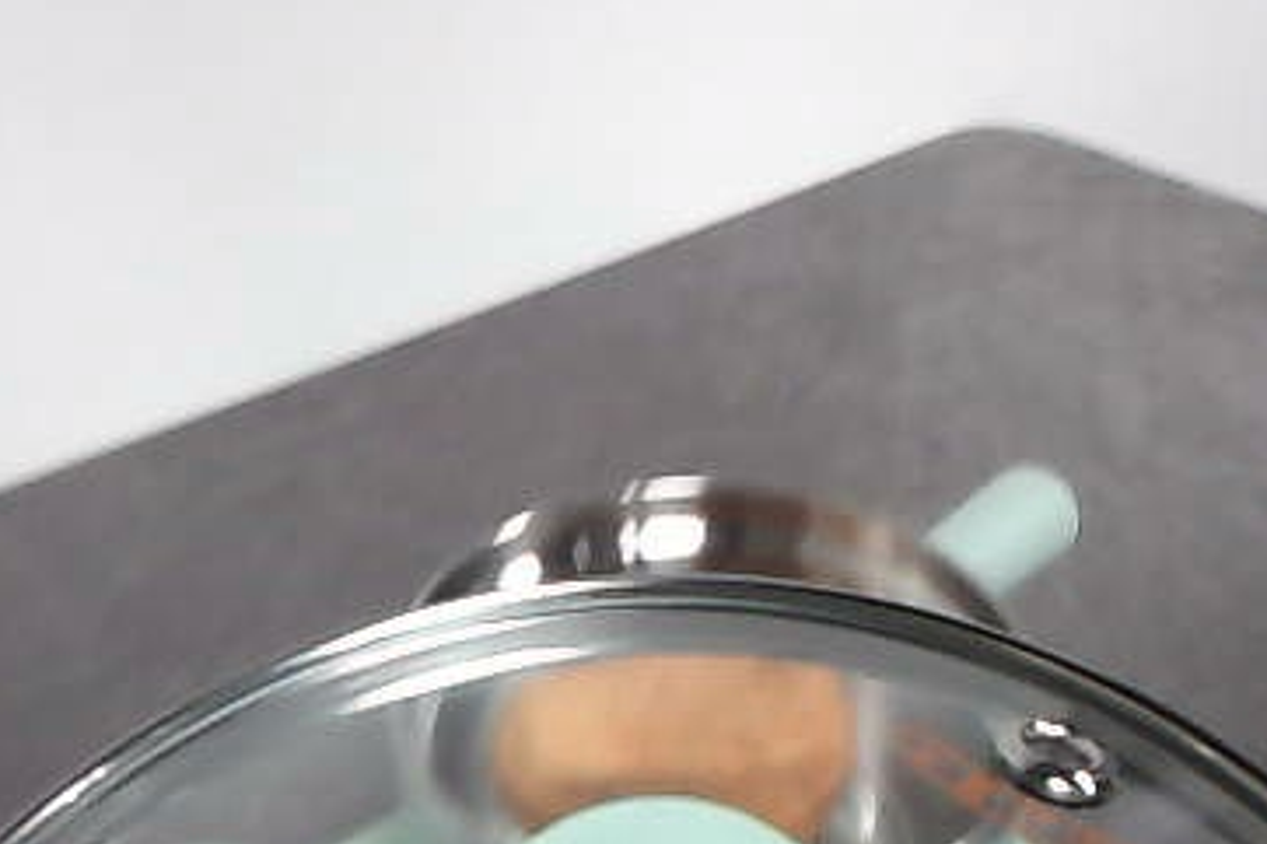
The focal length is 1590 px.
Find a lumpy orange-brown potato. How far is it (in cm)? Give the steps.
Pixel: (747, 733)
Edge pixels: (496, 735), (853, 753)
Span in the image = √((853 - 496)² + (753 - 735)²) = 357 px
True span ≈ 4.2 cm
Depth = focal length × true span / span in the image = 1590 × 4.2 / 357 = 18.7 cm
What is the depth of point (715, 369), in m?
0.785
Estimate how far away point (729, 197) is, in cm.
92.3
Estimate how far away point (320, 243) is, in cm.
74.9
